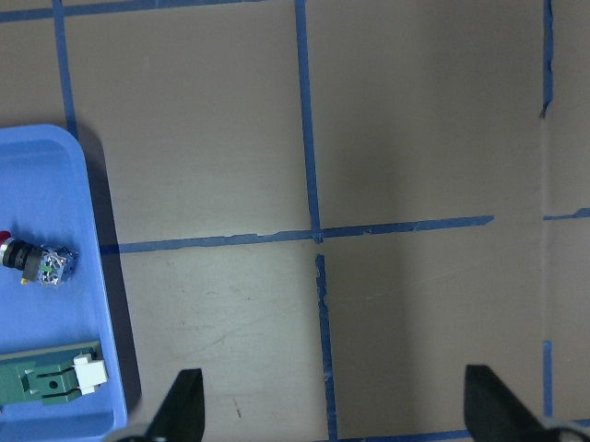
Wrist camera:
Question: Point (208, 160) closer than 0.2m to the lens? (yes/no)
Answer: no

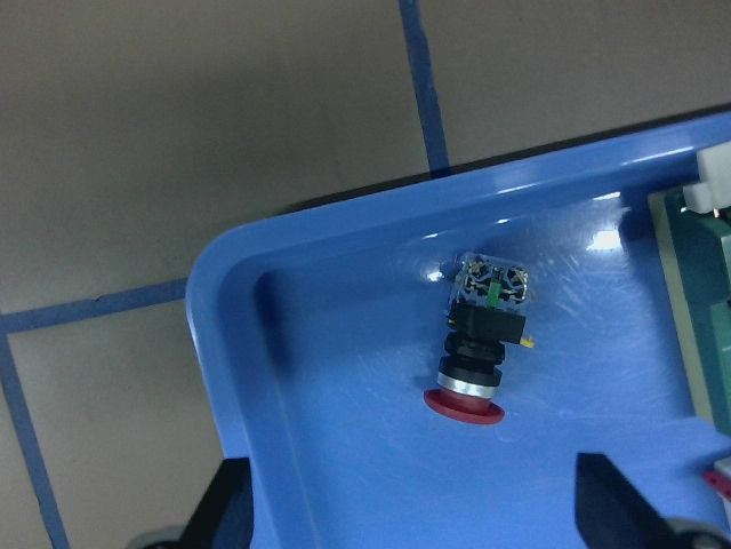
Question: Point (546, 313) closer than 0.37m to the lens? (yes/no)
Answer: yes

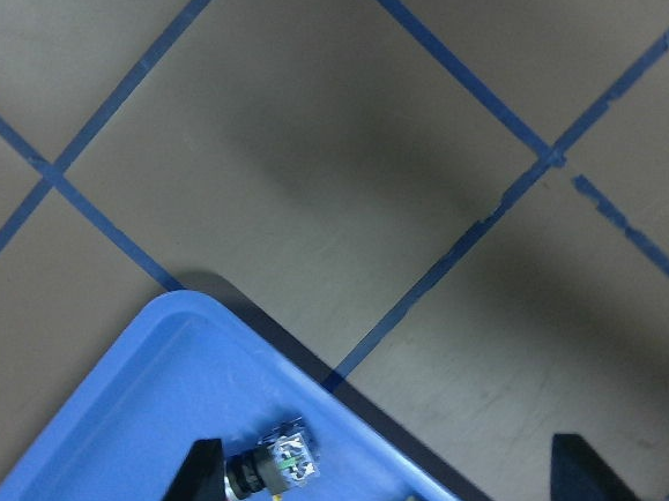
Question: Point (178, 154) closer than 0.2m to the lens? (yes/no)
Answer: no

